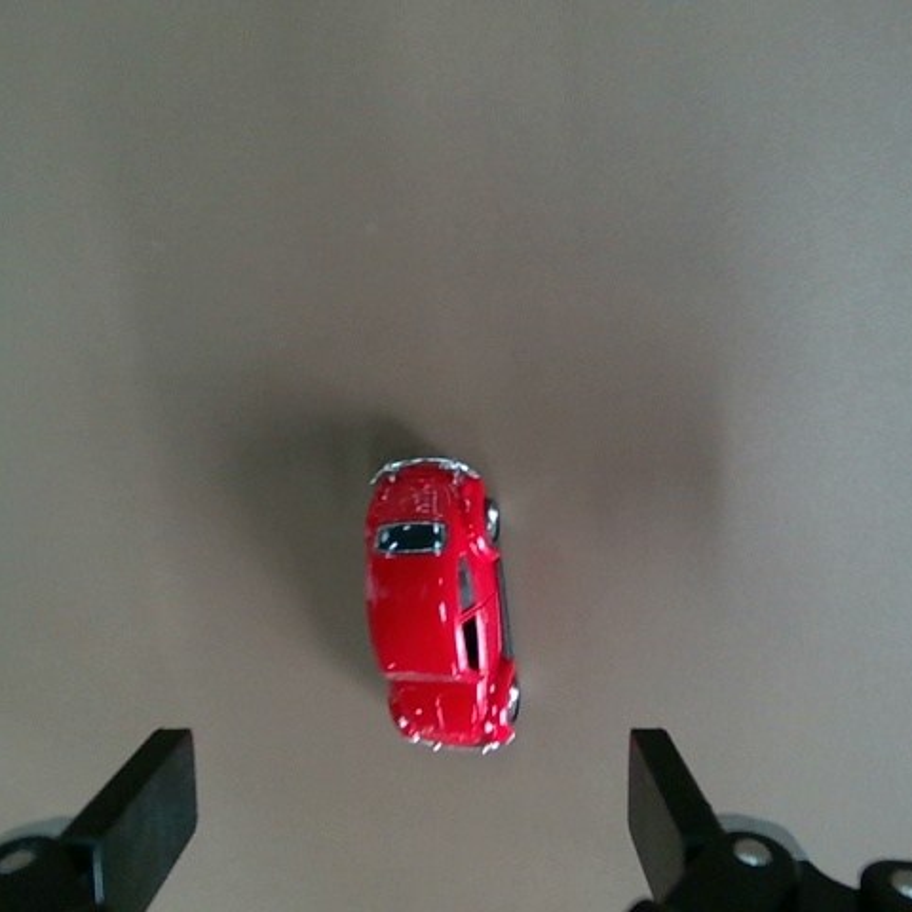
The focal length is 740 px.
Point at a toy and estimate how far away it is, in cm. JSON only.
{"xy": [436, 578], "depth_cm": 23.8}
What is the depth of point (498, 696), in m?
0.264
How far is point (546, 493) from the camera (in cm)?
25.8
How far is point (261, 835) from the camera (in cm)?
33.1
